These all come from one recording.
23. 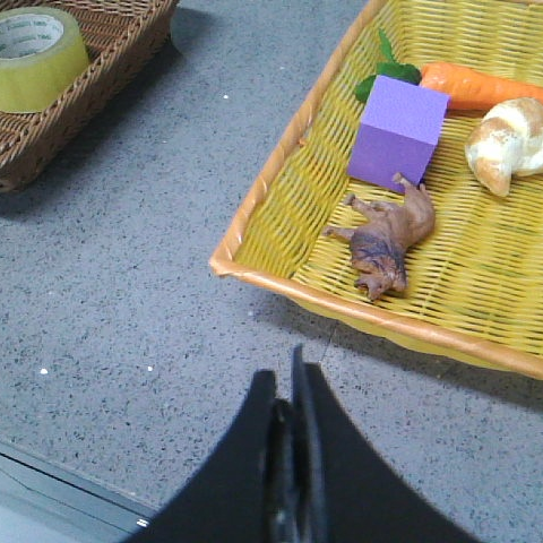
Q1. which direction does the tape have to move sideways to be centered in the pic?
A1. right

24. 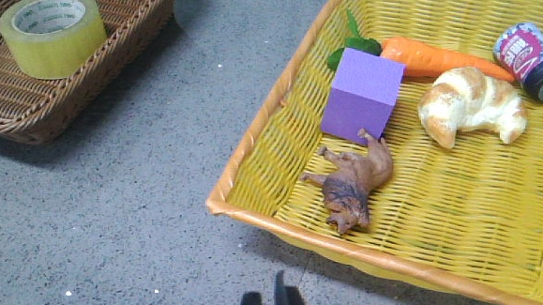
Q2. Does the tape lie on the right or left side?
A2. left

